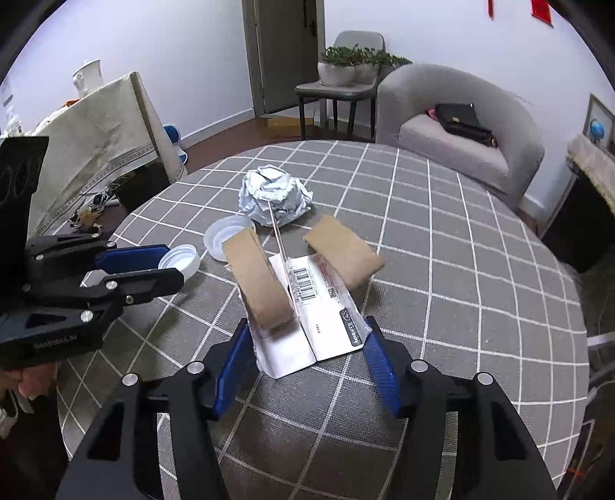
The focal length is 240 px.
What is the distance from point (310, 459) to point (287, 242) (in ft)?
0.468

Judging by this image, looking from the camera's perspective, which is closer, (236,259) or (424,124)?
(236,259)

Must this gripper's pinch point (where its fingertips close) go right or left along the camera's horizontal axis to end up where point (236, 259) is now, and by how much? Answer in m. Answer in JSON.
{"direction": "left", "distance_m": 0.038}

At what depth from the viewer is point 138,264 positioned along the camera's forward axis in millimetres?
140

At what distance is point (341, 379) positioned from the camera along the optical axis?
0.110 metres

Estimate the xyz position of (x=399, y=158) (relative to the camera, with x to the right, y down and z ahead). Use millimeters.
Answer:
(114, -124, 257)

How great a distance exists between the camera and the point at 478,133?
2.349ft

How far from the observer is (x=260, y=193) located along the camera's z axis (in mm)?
158

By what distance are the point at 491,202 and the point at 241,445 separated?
0.314 metres

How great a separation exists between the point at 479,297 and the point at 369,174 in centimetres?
16.3

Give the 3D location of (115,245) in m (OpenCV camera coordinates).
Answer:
(-0.139, -0.010, 0.130)

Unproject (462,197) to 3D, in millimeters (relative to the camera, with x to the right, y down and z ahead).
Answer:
(168, -66, 207)

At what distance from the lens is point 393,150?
0.271m

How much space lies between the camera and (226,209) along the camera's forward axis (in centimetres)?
20.4

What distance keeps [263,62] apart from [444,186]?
2409mm

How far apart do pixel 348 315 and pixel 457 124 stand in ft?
3.538

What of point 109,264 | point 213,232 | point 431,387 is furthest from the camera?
point 213,232

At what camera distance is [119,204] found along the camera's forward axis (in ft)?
4.037

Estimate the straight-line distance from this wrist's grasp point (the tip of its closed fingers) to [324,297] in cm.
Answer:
1.9

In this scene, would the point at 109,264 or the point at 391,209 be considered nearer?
the point at 109,264

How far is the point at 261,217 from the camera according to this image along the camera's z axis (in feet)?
0.544

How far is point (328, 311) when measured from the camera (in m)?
0.132

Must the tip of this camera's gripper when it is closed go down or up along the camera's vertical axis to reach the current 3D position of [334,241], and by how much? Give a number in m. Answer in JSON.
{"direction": "up", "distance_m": 0.046}

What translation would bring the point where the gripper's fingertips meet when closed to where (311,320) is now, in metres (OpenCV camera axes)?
(0.002, -0.002, 0.001)

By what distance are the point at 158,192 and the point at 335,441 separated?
881mm

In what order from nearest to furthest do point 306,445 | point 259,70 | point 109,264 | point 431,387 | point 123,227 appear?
point 431,387 → point 306,445 → point 109,264 → point 123,227 → point 259,70

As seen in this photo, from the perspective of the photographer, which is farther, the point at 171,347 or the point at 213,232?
the point at 213,232
